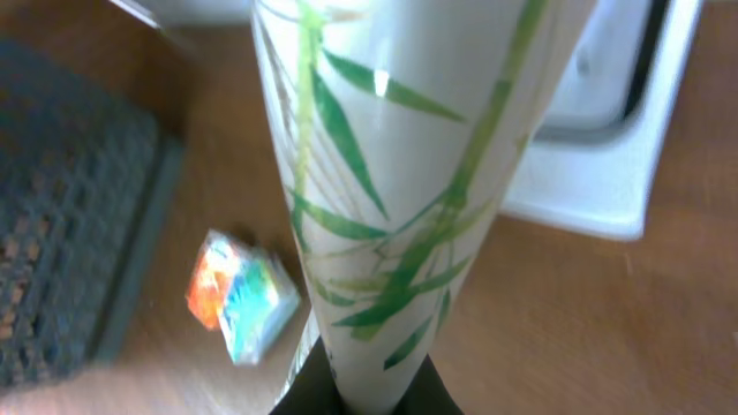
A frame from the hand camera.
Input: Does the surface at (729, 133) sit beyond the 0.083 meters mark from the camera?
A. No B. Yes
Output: B
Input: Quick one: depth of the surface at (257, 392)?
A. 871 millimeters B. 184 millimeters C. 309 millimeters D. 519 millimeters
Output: C
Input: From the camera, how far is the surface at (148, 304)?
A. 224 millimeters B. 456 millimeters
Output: B
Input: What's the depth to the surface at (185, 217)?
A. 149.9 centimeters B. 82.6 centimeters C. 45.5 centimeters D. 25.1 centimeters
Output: C
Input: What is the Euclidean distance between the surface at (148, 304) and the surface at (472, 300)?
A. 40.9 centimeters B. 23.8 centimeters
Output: A
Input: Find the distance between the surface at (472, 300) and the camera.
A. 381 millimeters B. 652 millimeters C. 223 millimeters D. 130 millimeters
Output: C
